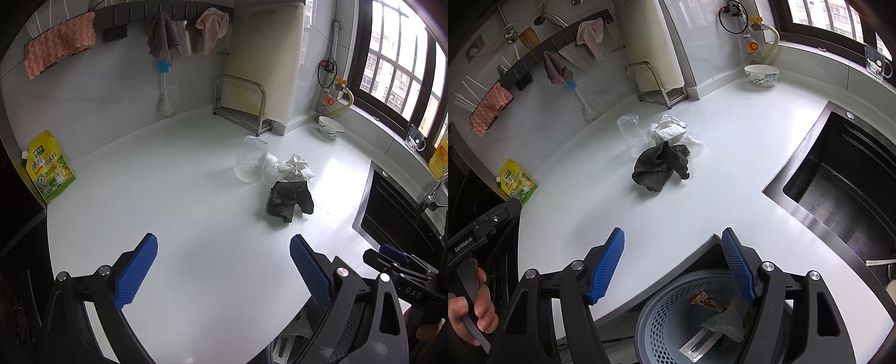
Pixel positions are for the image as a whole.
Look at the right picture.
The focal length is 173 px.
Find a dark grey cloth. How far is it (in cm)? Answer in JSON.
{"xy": [661, 165], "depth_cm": 30.0}
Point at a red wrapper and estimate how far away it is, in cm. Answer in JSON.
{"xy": [707, 302], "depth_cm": 35.1}
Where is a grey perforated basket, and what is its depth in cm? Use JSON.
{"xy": [666, 316], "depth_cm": 30.0}
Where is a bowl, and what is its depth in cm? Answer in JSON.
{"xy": [761, 76], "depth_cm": 37.6}
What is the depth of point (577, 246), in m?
0.291
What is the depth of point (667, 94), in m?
0.479
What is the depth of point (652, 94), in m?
0.554
